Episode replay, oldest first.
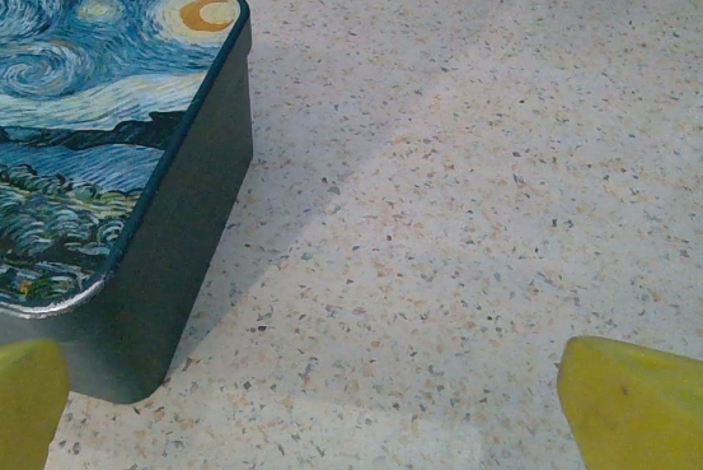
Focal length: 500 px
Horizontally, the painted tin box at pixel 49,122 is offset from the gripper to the left.
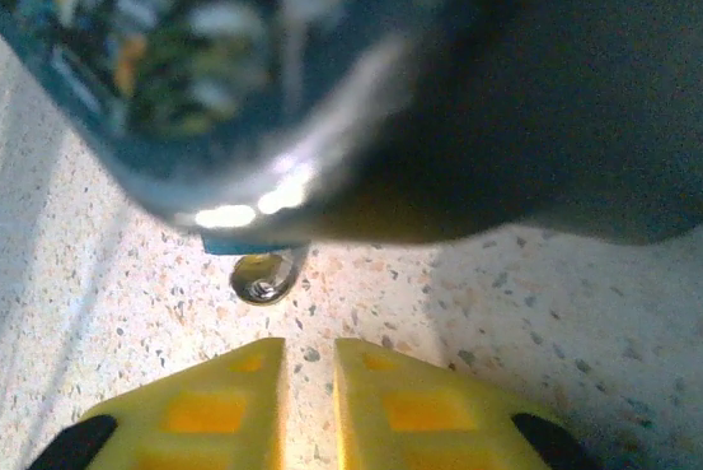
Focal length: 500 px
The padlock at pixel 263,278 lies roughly three centimetres from the fingertips.
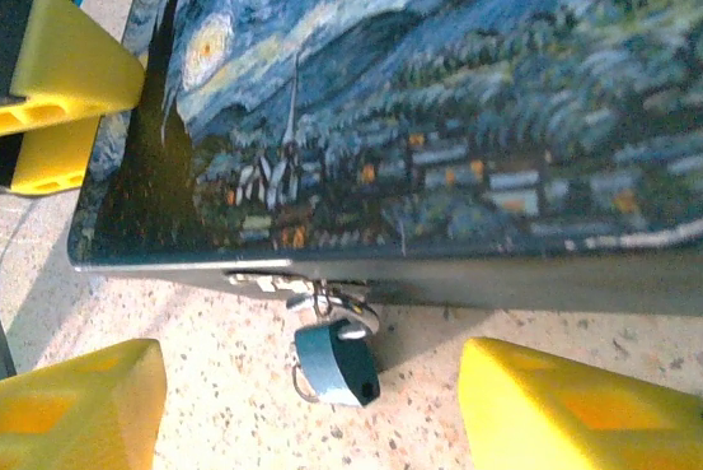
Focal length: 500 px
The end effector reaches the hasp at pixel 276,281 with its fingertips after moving one centimetre to the left, zero centimetres up and two centimetres forward.
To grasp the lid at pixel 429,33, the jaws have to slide right.
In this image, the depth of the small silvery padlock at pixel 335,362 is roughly thirteen centimetres.
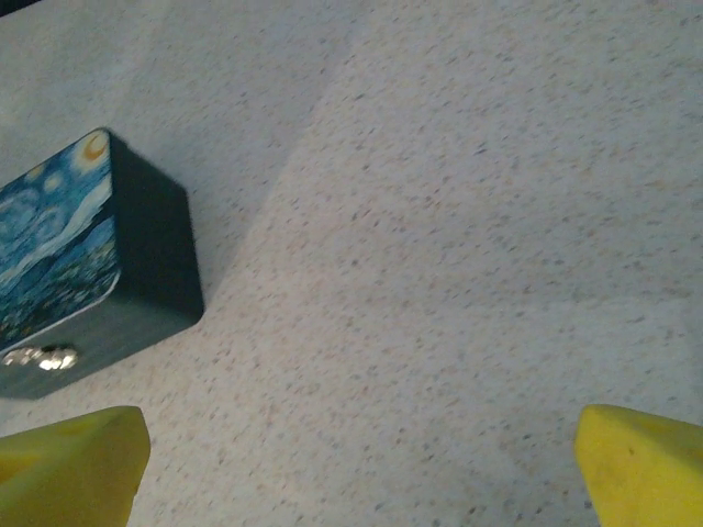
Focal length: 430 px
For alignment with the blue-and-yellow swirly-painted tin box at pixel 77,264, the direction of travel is left.
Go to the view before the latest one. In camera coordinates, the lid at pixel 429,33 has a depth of eight centimetres.
